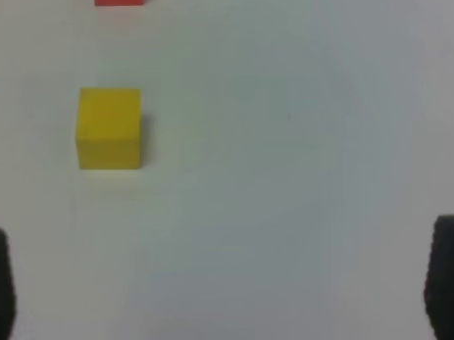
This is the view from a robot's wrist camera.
Is the width of the yellow cube at pixel <108, 115> above 7.2 cm?
Options: No | Yes

No

what is distance of the yellow cube at pixel <108, 115> to the camera
Options: 64 cm | 105 cm | 39 cm | 172 cm

39 cm

